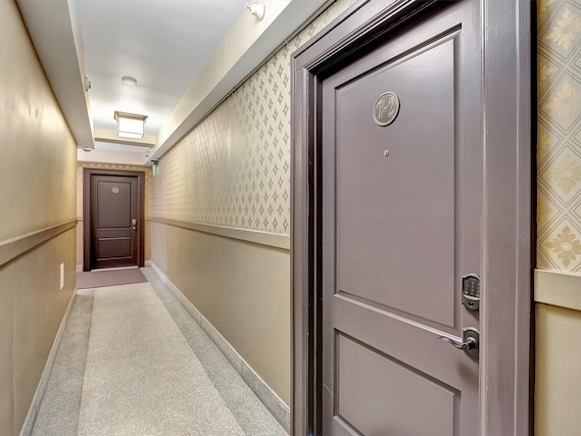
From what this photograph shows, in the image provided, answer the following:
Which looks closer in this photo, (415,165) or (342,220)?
(415,165)

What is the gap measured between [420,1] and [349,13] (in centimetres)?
33

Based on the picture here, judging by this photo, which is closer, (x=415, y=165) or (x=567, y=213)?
(x=567, y=213)

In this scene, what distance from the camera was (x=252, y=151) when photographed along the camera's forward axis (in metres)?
2.22

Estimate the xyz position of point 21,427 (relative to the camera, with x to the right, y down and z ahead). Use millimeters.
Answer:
(-1391, 1086, 1642)

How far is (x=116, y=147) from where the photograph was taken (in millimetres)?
6467

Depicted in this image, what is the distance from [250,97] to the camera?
2.27 m

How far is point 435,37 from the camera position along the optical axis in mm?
1030

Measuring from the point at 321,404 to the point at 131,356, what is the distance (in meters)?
1.92

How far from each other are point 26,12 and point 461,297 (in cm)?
235

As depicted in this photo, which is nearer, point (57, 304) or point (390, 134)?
point (390, 134)

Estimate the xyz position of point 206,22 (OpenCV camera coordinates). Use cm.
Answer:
(-58, -136, 217)

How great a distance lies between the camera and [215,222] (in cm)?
304

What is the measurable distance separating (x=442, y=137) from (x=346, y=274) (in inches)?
28.2

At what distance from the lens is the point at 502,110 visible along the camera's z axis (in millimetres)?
798

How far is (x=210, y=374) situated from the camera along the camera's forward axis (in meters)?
2.42

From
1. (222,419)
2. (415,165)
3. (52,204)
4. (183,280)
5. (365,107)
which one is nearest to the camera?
(415,165)

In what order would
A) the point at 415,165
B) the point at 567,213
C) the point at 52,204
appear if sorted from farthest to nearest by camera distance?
the point at 52,204 → the point at 415,165 → the point at 567,213

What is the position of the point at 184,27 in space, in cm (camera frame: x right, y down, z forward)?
(-76, -137, 223)

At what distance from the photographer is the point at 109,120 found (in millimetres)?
4628

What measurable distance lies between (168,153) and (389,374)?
16.7ft

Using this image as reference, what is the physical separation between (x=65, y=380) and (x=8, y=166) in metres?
1.71

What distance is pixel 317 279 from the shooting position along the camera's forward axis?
1.57m
